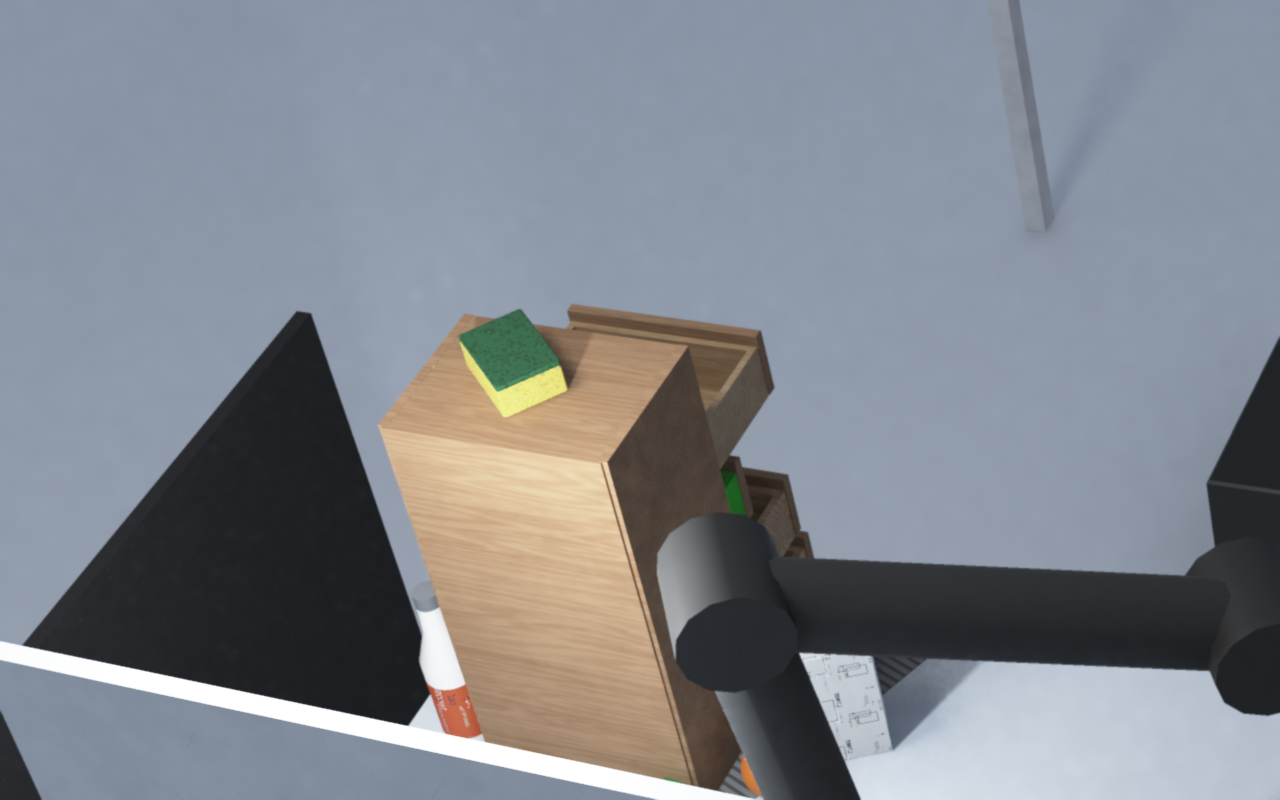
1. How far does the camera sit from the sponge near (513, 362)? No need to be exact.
Its depth is about 3.2 m.
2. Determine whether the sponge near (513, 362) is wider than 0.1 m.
No.
